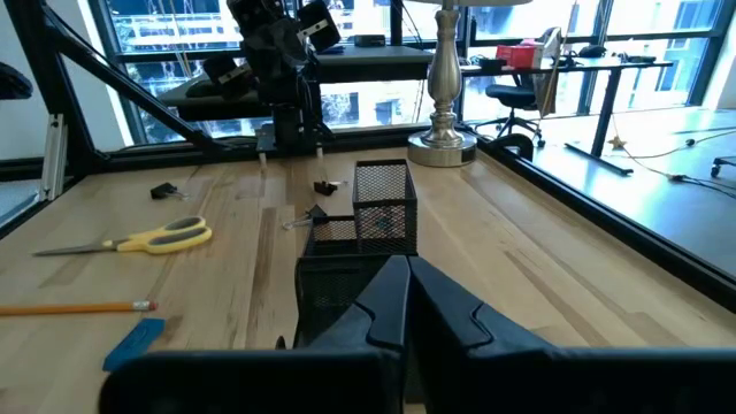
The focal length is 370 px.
point-to-point distance the organizer at (368, 230)–the surface at (224, 70) - 35 centimeters
nearer of the surface at (63, 322) and the surface at (399, 154) - the surface at (63, 322)
further back: the surface at (565, 51) or the organizer at (368, 230) - the surface at (565, 51)
nearer of the surface at (224, 70) and the surface at (504, 320) - the surface at (504, 320)
the surface at (697, 37) observed depth - 398 centimeters
depth reading for the surface at (676, 71) - 408 centimeters
